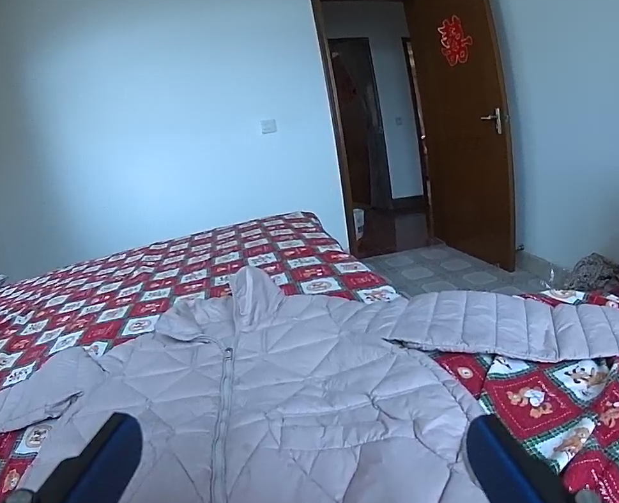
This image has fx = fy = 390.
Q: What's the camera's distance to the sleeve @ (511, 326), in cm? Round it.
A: 45 cm
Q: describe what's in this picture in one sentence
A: A pale quilted zip-up jacket is spread out on a bed with a red patterned cover, with dark gripper fingers at the bottom edge and an open brown door with a red decoration in the background.
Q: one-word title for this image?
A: Jacket
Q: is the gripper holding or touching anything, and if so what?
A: Not clearly holding anything
